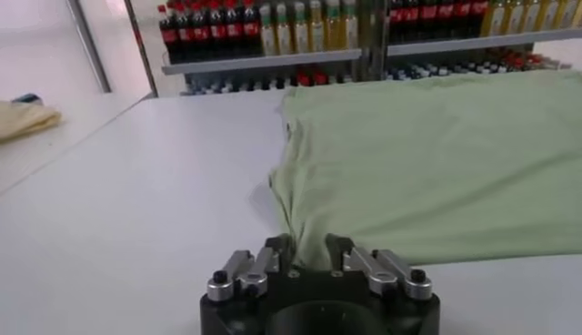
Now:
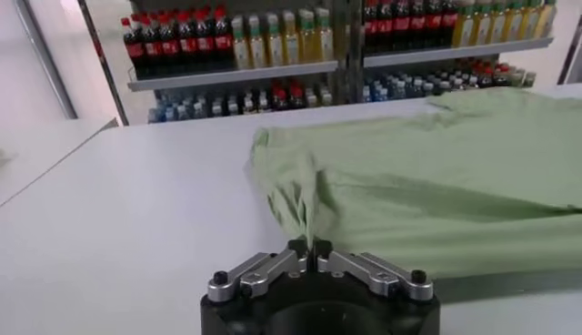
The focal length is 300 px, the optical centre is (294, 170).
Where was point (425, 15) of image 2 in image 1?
[453, 3]
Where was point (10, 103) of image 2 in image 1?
[57, 85]
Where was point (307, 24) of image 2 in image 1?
[333, 11]
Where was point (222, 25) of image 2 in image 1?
[250, 12]
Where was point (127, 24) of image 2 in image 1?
[163, 10]
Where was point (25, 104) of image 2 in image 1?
[69, 86]
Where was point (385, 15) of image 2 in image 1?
[411, 2]
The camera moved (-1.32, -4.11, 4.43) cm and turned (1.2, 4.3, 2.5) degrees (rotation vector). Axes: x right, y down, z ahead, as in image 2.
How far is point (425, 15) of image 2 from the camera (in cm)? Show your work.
Same point in image 1: (453, 3)
Lens distortion: small
Corrected for the turn = (453, 3) rotated by (-1.2, -4.3, -2.5) degrees = (417, 11)
Shift in x = 417 - 425 = -8 px, too small to triangulate
Depth ≈ 123.7 cm
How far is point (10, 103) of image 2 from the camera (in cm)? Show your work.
Same point in image 1: (57, 85)
Lens distortion: small
Corrected for the turn = (57, 85) rotated by (-1.2, -4.3, -2.5) degrees = (16, 98)
Shift in x = 16 - 10 = 6 px, too small to triangulate
Depth ≈ 166.6 cm
